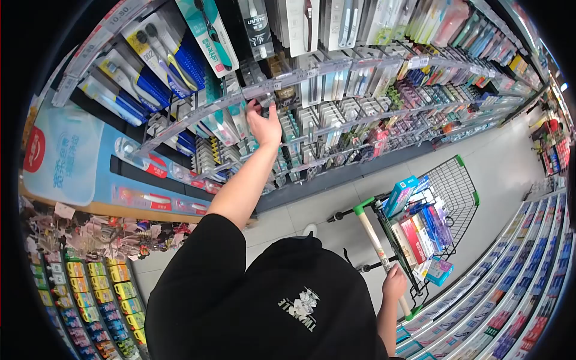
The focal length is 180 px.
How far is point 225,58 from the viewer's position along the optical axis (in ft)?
0.862

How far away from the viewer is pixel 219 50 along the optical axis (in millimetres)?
238

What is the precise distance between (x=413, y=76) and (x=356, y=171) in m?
0.962

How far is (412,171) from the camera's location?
1.624 metres

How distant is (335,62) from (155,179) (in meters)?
0.561

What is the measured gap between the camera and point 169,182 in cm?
48.5

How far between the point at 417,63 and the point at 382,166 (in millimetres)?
1237

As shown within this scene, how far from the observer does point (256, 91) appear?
32.4 centimetres

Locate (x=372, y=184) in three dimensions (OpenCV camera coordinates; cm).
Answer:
(63.0, -2.2, 156.1)

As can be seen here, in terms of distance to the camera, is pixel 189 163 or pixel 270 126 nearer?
pixel 270 126

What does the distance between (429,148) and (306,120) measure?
159.4 centimetres

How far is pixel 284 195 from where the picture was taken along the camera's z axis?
1.506 m

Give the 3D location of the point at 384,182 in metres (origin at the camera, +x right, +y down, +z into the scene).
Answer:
(0.761, -0.033, 1.577)

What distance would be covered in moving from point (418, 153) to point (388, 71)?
4.607 ft

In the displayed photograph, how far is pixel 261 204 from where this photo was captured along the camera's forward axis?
1454mm

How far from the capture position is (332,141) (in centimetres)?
82.7

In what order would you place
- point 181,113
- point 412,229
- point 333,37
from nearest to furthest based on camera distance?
point 333,37, point 181,113, point 412,229

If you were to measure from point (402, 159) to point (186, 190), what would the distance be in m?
1.659

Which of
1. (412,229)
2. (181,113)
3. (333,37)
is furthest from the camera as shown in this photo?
(412,229)

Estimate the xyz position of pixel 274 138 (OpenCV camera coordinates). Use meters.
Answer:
(-0.069, -0.123, 0.455)

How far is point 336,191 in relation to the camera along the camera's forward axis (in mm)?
1545

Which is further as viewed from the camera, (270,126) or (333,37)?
(270,126)
